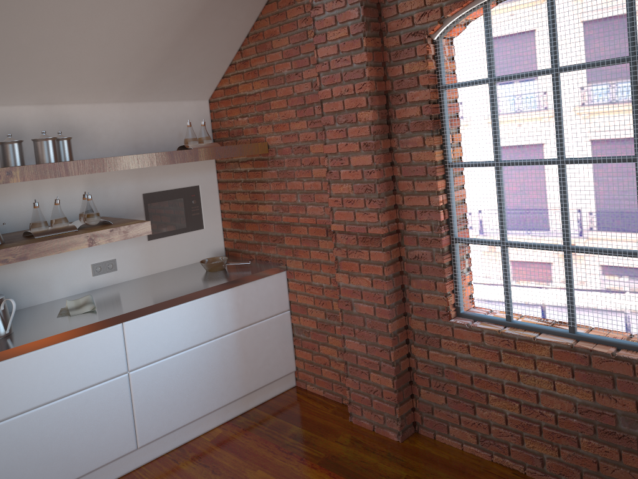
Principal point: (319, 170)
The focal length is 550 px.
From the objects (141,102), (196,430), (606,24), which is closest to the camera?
(196,430)

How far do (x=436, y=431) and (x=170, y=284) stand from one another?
1.82 metres

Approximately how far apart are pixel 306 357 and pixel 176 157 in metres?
1.61

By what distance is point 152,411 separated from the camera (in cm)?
306

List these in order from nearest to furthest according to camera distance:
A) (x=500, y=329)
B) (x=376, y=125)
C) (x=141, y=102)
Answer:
(x=500, y=329) < (x=376, y=125) < (x=141, y=102)

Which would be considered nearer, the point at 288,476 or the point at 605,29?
the point at 288,476

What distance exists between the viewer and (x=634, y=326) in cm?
547

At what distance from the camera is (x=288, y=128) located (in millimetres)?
3588

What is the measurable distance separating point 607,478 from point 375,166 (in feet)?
5.71

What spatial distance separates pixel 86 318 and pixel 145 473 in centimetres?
90

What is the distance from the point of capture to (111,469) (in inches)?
114

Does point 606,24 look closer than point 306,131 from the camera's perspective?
No

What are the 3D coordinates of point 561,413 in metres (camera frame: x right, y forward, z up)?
(1.10, 2.49, -1.11)

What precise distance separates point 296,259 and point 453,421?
138 centimetres

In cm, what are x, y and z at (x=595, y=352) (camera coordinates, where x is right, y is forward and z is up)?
(119, 235, -78)

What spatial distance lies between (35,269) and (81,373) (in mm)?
845

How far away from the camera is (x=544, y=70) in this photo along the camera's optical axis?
242cm

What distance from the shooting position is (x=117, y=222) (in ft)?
10.5

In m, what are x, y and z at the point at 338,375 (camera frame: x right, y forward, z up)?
(0.12, 3.51, -1.31)

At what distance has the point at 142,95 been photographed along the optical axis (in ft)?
12.3

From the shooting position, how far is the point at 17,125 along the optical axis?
3264 millimetres

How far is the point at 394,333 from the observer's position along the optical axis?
3.01m
